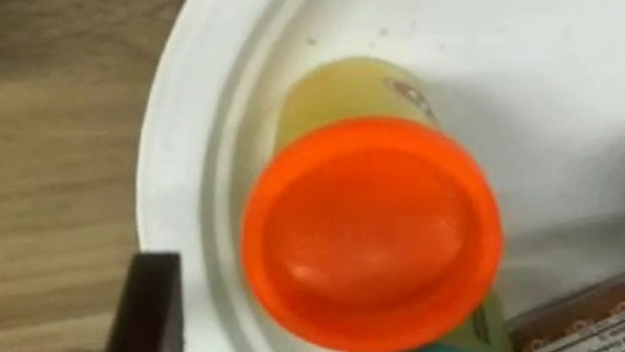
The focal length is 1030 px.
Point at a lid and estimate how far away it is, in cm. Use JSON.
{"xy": [370, 213], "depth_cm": 19.7}
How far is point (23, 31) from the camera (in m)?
0.241
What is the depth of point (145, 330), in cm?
13.1
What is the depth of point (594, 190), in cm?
25.3
